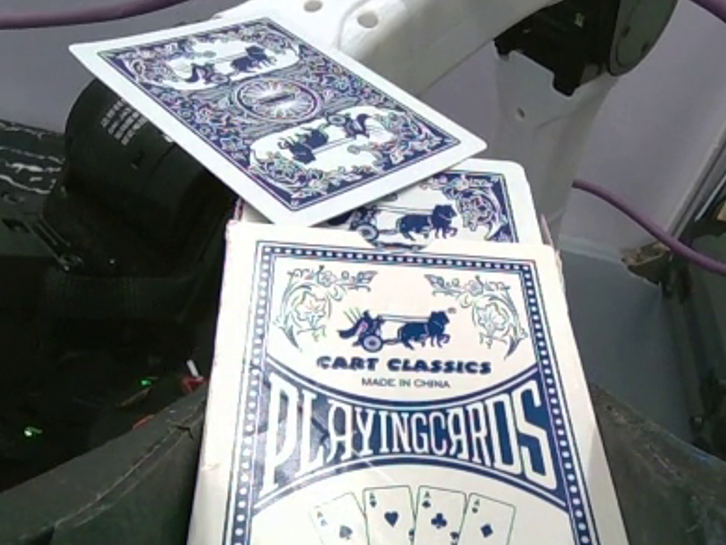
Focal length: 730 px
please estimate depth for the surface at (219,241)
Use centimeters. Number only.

24.9

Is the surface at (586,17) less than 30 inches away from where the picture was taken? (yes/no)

yes

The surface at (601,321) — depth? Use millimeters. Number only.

787

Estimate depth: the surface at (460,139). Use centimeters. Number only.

17.6

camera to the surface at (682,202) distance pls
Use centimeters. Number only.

84.9

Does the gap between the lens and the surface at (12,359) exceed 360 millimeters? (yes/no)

no

